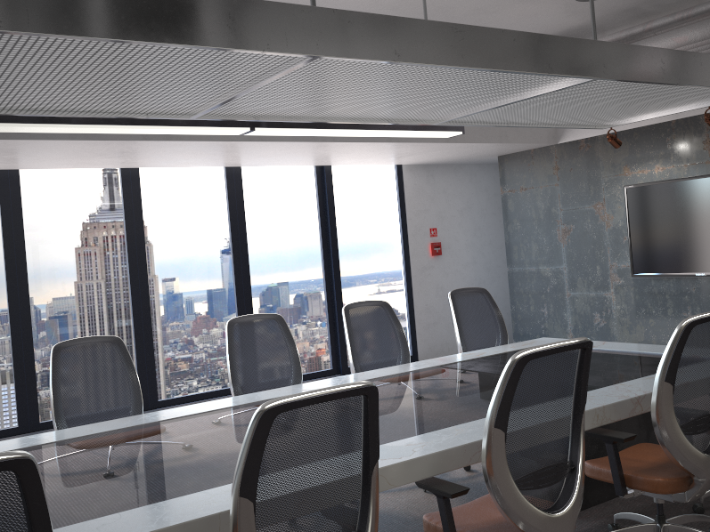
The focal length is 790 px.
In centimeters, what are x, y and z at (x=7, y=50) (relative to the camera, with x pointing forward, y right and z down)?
(272, -118, -73)

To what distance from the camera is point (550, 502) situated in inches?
114

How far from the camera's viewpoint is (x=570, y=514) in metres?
2.84

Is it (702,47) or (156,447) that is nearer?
(156,447)

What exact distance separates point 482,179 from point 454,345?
230 centimetres

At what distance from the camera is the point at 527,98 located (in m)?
4.31

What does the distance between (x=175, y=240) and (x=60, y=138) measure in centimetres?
259

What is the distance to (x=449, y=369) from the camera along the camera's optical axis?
16.0 feet

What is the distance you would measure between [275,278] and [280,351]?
398cm

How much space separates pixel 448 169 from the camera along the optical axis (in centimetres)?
1041

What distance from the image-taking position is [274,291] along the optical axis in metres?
9.11

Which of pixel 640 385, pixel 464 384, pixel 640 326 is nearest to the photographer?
pixel 640 385

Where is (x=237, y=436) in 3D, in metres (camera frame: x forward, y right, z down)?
(3.59, -0.53, 0.76)

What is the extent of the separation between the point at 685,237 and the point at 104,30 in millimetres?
6309

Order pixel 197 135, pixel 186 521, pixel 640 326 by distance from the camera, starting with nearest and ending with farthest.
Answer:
pixel 186 521 → pixel 197 135 → pixel 640 326

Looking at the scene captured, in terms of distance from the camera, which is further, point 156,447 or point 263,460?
point 156,447

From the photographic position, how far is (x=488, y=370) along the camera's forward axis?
4.72 meters

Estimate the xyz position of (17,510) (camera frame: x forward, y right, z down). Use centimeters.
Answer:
(192, -79, 58)

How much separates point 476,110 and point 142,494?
2.92m

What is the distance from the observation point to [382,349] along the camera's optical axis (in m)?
5.49

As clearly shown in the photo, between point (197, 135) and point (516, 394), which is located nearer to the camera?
point (516, 394)

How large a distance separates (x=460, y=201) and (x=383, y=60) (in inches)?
292

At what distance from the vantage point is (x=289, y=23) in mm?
2963
